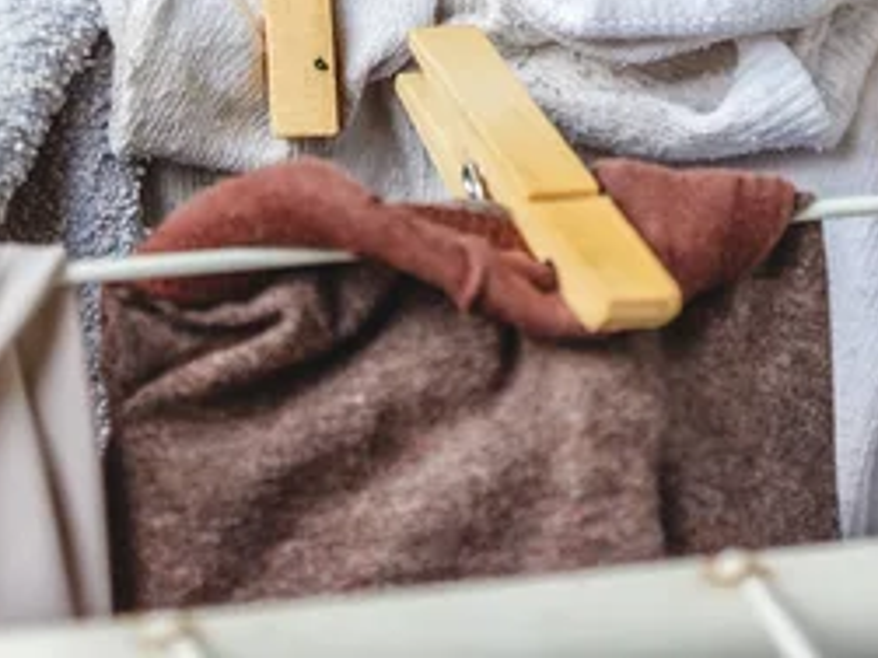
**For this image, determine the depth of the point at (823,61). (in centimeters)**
46.6 centimetres

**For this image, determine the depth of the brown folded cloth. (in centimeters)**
41.8 centimetres

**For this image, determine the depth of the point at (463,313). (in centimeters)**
41.8 centimetres

